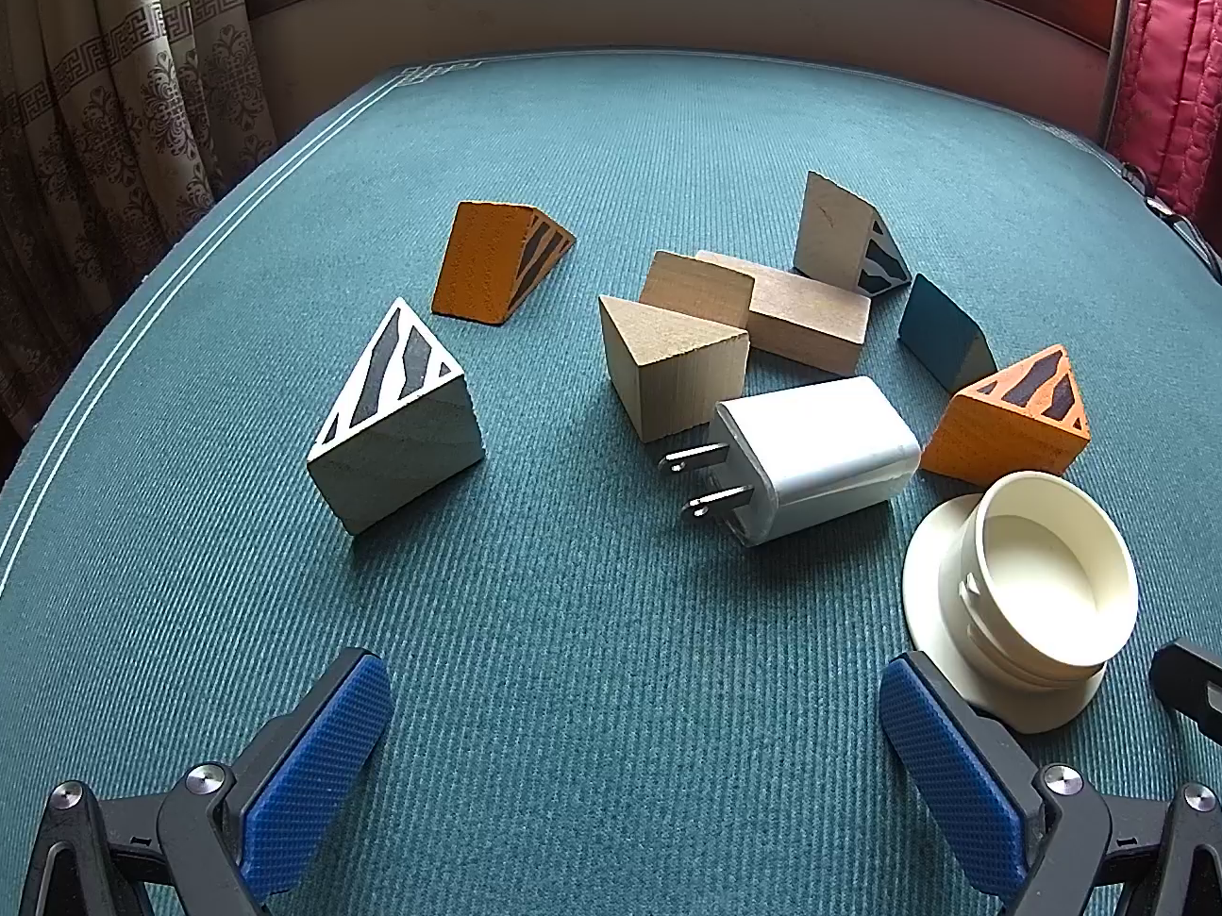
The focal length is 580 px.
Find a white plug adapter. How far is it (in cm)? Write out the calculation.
Location: (811, 454)
Opposite edges: (768, 392), (815, 526)
Span in the image = √((815 − 768)² + (526 − 392)²) = 142 px
True span ≈ 3.1 cm
Depth = focal length × true span ÷ span in the image = 580 × 3.1 ÷ 142 = 12.7 cm
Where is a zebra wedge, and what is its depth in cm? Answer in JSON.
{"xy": [394, 416], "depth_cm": 11.7}
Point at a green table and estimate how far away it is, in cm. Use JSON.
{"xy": [583, 741], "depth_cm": 10.4}
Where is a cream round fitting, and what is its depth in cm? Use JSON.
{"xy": [1024, 595], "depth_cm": 11.2}
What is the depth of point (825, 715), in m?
0.106
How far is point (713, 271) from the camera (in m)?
0.152
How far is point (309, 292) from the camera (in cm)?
19.8
